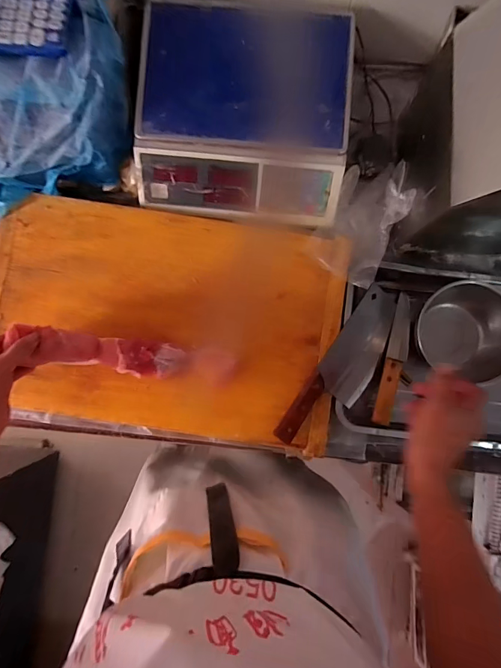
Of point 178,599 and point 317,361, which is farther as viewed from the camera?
point 317,361

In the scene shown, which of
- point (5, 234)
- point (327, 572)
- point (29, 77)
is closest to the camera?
point (327, 572)

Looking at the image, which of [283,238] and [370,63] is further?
[370,63]

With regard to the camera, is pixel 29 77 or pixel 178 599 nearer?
pixel 178 599

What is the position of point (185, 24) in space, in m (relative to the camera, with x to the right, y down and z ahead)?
(-0.100, -0.481, 0.585)

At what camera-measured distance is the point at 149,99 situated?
57.4 centimetres

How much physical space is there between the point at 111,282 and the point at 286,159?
34.3 cm

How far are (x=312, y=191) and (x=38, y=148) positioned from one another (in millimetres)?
428

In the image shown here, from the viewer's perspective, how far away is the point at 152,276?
24.48 inches

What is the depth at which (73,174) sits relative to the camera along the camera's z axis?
1.974ft

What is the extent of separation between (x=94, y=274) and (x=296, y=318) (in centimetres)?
34.2

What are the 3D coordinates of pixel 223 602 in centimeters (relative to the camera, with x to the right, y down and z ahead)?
(-2.5, 24.8, 34.5)

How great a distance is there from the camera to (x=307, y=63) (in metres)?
0.569

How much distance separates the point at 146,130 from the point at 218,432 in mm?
482

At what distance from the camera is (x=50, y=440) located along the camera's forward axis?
1.366m

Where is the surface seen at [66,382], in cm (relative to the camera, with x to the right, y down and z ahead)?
(-29.1, 7.7, 59.4)

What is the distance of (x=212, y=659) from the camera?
8.85 inches

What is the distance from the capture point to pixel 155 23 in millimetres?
581

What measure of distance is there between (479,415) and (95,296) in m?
0.590

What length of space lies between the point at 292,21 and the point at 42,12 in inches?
14.24

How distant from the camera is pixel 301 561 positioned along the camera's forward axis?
46.0cm

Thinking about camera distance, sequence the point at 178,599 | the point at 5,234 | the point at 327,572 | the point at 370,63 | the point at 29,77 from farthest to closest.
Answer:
the point at 370,63
the point at 5,234
the point at 29,77
the point at 327,572
the point at 178,599

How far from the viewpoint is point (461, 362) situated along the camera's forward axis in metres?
0.692
